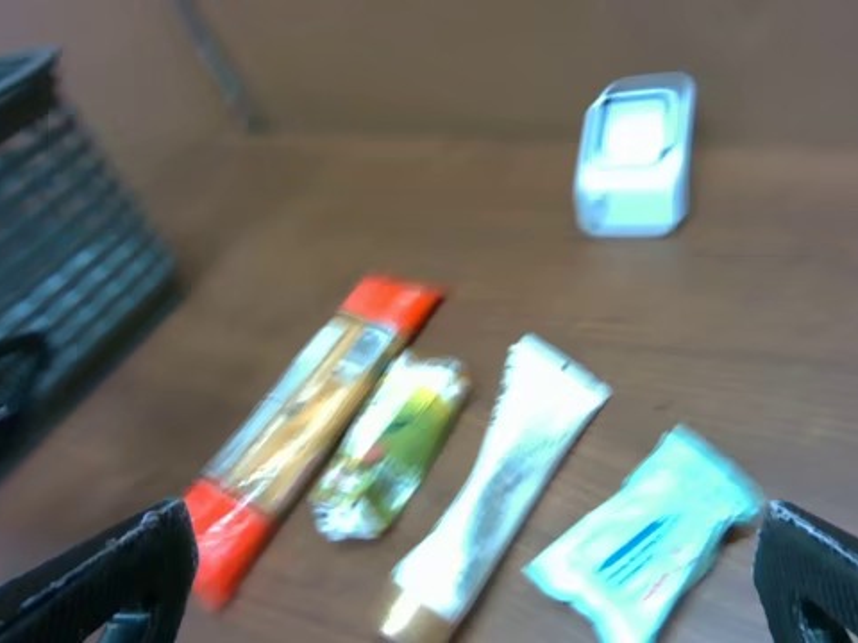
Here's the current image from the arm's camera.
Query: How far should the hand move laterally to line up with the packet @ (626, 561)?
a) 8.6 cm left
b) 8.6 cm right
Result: b
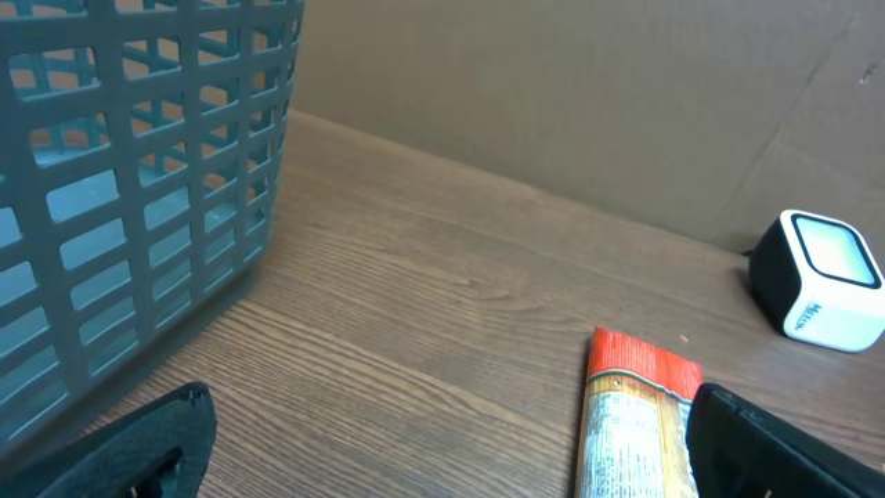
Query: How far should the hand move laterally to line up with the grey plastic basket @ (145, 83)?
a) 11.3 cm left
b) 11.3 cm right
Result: a
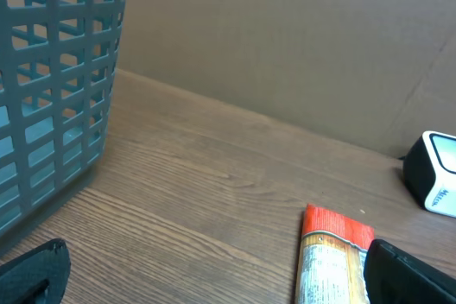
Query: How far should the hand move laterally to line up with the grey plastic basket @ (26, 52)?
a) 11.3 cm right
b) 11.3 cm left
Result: b
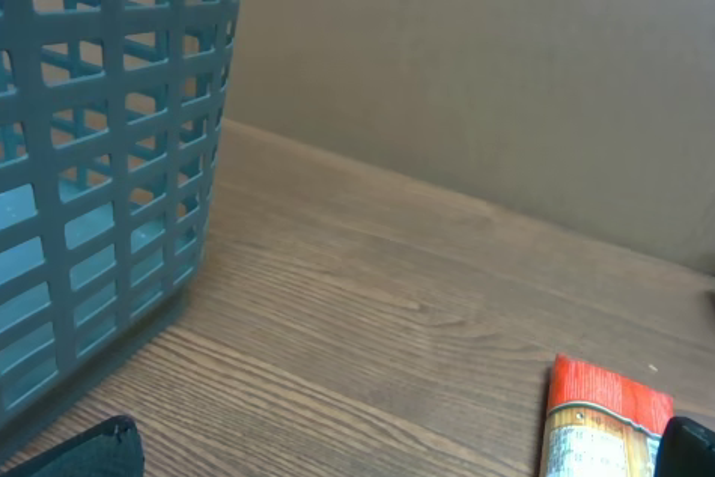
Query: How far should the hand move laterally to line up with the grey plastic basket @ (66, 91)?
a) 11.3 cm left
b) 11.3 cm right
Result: a
